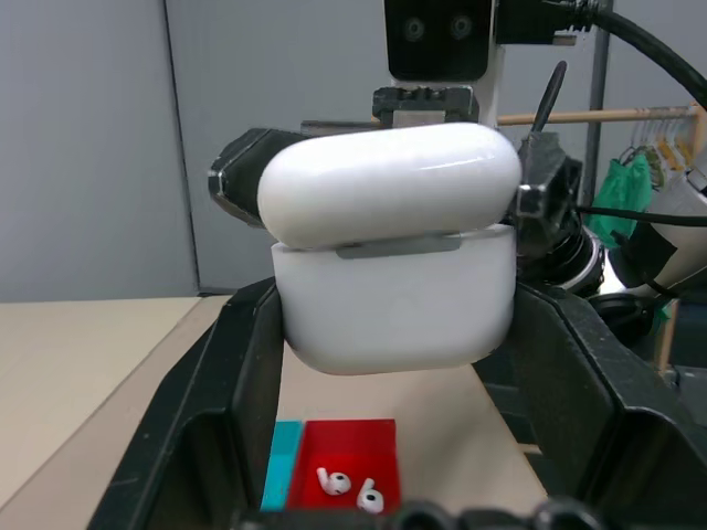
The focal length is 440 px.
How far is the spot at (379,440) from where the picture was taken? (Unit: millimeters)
It's 333 millimeters away.

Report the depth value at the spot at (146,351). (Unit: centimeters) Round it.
That's 54 centimeters.

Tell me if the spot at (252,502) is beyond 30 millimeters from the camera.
yes

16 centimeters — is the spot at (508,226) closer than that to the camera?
yes

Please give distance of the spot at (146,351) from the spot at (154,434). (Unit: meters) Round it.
~0.54 meters

